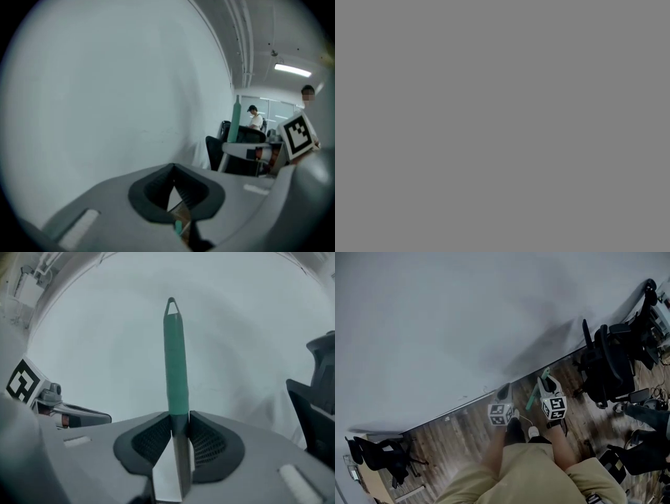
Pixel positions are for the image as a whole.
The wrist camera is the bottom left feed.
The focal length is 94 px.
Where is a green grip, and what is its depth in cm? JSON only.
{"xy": [176, 364], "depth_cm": 9.7}
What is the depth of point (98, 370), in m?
0.395
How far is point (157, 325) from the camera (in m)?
0.376
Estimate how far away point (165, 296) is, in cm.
37.7
